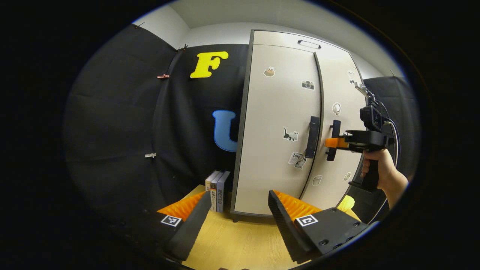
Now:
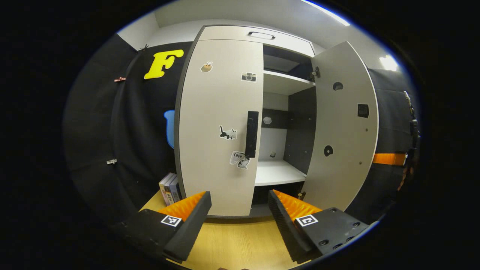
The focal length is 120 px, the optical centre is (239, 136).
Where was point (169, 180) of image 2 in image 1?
[216, 177]
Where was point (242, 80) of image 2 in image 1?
[302, 87]
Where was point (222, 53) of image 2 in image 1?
[281, 60]
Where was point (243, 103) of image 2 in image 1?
[305, 109]
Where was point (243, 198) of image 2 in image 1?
hidden
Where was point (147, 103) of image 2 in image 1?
[194, 102]
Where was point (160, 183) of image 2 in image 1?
[207, 179]
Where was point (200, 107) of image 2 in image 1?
[267, 109]
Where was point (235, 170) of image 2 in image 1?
[292, 170]
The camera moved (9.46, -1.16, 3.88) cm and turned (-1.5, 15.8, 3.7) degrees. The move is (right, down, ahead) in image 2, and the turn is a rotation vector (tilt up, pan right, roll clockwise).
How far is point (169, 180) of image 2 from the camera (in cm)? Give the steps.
In image 1: (216, 177)
Lens distortion: too large to triangulate
Depth by eye ~ 49.0 cm
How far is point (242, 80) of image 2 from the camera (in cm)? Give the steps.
In image 1: (302, 87)
Lens distortion: too large to triangulate
Depth by eye ~ 33.7 cm
